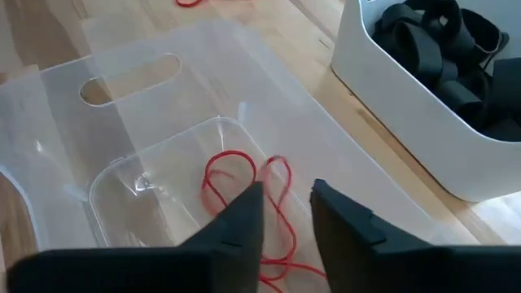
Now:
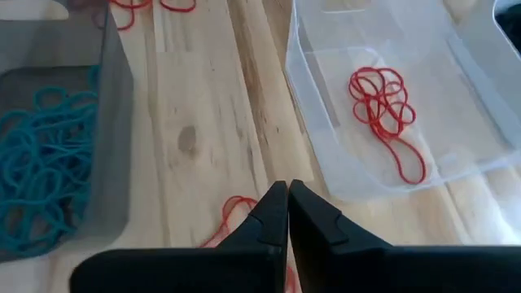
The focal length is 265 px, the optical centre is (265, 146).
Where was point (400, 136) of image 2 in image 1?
[298, 254]
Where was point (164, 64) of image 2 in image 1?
out of view
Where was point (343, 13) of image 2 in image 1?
[181, 74]
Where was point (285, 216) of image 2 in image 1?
on the gripper
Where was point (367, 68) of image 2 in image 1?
[224, 153]
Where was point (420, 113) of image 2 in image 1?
hidden
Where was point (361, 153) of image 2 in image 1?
out of view
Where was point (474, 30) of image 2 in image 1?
[353, 53]
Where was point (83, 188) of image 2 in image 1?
out of view
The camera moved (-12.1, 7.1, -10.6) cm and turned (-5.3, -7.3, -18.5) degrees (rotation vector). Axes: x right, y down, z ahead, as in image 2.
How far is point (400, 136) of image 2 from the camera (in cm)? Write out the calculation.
In image 1: (298, 254)
Lens distortion: small
With the camera's turn undone = (298, 254) rotated by (5.3, 7.3, 18.5) degrees = (299, 238)
Disparity in y = 238 - 136 = 102 px
Pixels from centre = 238 - 146 = 92 px
Depth = (focal length * move down - pixels from centre * move ahead) / disparity = (265 * 7.1 - 92 * (-10.6)) / 102 = (1881.5 - (-975.2)) / 102 = 2856.7 / 102 = 28.0 cm
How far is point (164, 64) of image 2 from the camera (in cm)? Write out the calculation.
In image 1: out of view, so can't triangulate
Estimated depth: about 27.6 cm
